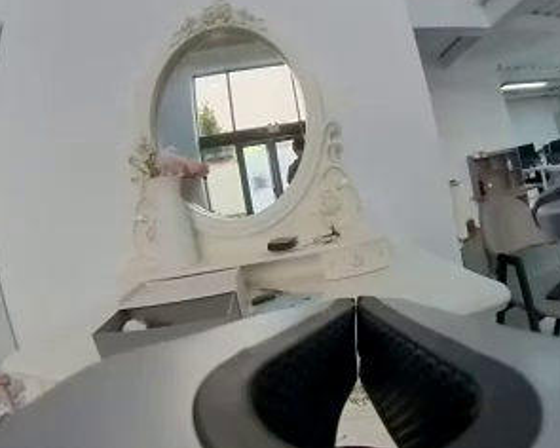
- Estimate the camera's range to the spot at pixel (112, 80).
- 81.5 cm
- Estimate the camera's range to the spot at pixel (479, 82).
- 326.4 cm
- Estimate the camera's range to the spot at pixel (149, 215).
- 83.8 cm
- Estimate the camera's range to the spot at pixel (538, 54).
- 280.9 cm
- Estimate the camera's range to the spot at pixel (500, 124).
- 330.6 cm
- Estimate the camera's range to the spot at pixel (350, 270).
- 69.5 cm
- Distance, the spot at pixel (350, 270) to the spot at pixel (149, 215)?
- 58.0 cm
- So how far away from us is the spot at pixel (410, 56) in this picture?
- 77.0 cm
